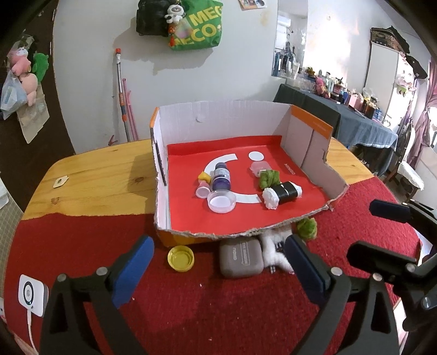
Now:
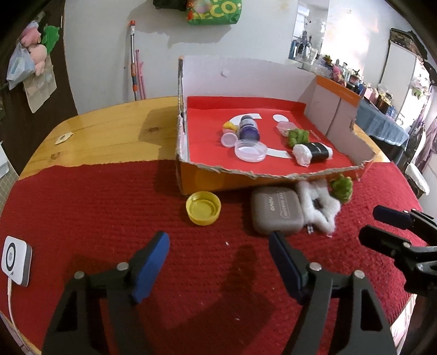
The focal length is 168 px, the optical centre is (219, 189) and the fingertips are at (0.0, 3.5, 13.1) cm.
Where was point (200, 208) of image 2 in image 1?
[179, 259]
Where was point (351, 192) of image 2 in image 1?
[315, 232]
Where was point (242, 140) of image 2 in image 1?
[214, 191]
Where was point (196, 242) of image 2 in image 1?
[177, 284]
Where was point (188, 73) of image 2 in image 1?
[164, 124]
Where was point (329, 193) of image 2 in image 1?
[293, 235]
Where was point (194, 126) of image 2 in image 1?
[174, 176]
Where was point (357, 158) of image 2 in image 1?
[329, 189]
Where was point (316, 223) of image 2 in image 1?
[277, 265]
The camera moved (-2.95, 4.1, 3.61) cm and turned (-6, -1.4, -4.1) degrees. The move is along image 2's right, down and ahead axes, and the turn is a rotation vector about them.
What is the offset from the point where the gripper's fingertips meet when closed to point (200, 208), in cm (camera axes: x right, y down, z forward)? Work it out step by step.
In image 1: (179, 259)
Lens distortion: too large to triangulate
Depth ≈ 14.9 cm
Right of the camera = (x - centre x) × depth / focal length = (200 - 219) × 14.9 / 168 = -1.7 cm
Down from the camera = (y - centre y) × depth / focal length = (208 - 189) × 14.9 / 168 = 1.7 cm
From the fingertips = (right, down, depth) - fingertips = (-1.7, 1.7, 14.9) - (0.0, 3.5, 13.1) = (-1.7, -1.8, 1.8) cm
Would closing now pinch that exact spot? no
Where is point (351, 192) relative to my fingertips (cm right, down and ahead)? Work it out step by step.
In image 1: (315, 232)
Lens distortion: too large to triangulate
Depth ≈ 15.1 cm
Right of the camera ≈ 15.5 cm
Down from the camera ≈ 0.4 cm
From the fingertips = (right, down, depth) - fingertips = (15.5, 0.4, 15.1) - (0.0, 3.5, 13.1) = (15.5, -3.1, 2.0) cm
Would closing now pinch that exact spot? no
